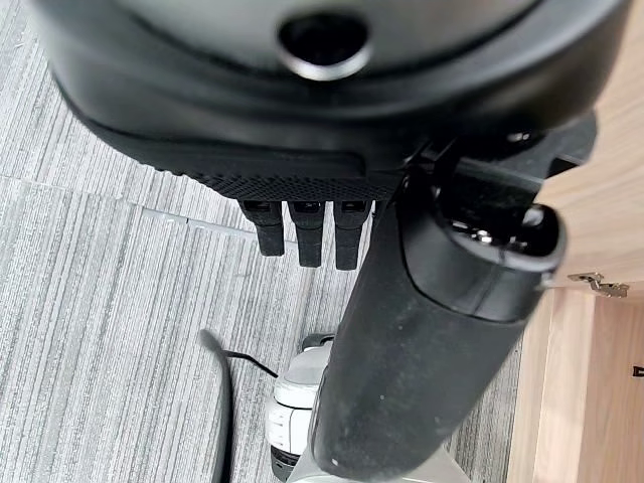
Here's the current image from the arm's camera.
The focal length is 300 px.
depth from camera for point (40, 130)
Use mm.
It's about 547 mm away.
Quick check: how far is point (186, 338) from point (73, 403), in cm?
About 20.6 cm.
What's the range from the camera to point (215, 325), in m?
0.578 m, roughly.
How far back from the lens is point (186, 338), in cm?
That's 56.6 cm.
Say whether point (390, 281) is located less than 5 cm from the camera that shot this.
No
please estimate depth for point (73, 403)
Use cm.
That's 52.1 cm.
